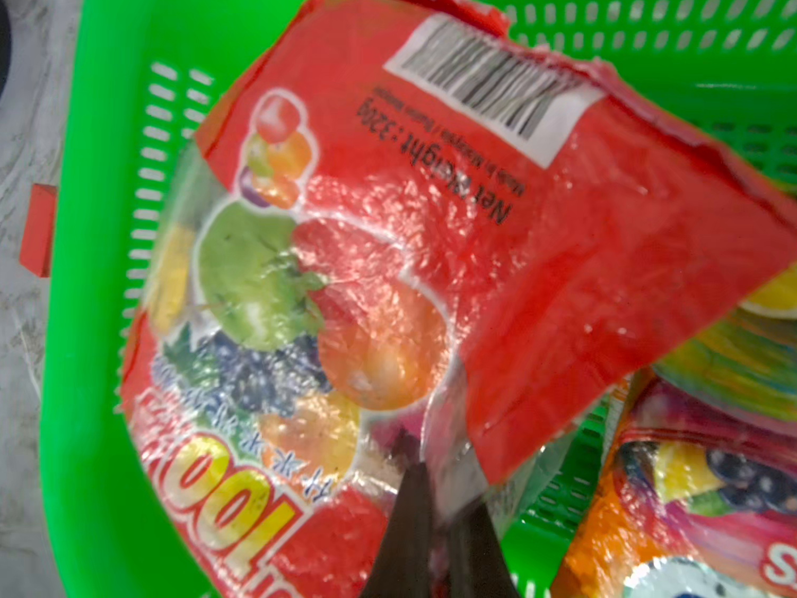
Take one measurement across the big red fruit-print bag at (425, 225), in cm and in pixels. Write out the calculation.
True size ≈ 15.1 cm
Edge pixels: (136, 447), (618, 79)
Size in pixels = √((618 - 136)² + (447 - 79)²) = 606 px
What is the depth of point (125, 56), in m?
0.122
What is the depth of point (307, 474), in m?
0.094
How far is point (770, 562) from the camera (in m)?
0.095
